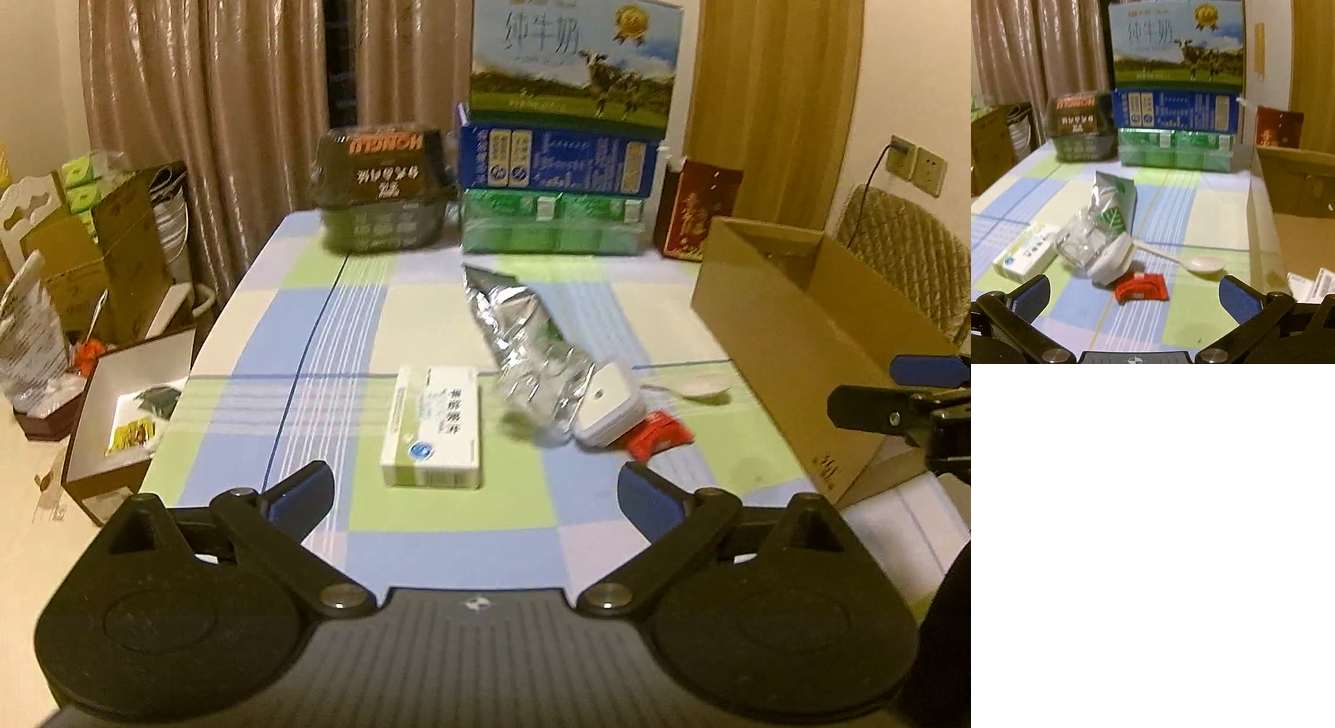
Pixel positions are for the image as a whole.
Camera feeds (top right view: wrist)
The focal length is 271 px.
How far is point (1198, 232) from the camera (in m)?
0.425
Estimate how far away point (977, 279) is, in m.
0.364
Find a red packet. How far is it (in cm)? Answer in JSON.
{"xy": [1141, 288], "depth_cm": 32.0}
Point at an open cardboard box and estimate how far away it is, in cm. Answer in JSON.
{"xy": [1312, 227], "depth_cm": 40.2}
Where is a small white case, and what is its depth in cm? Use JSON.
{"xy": [1112, 259], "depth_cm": 31.7}
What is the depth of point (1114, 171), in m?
0.622
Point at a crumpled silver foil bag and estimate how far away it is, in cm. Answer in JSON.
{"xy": [1112, 202], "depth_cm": 43.4}
